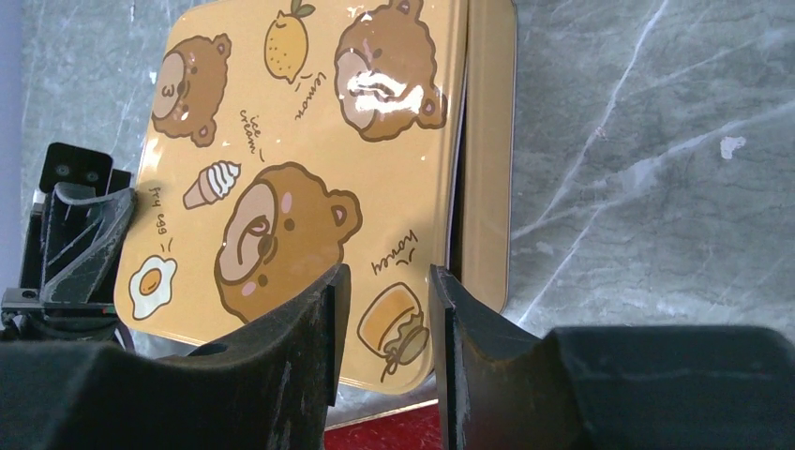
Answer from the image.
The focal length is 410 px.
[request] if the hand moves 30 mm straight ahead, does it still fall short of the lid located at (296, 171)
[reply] yep
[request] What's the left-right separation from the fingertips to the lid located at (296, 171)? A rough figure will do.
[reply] From here, 4 cm to the left.
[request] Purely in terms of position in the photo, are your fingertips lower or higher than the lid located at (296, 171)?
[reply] The fingertips are lower in the photo.
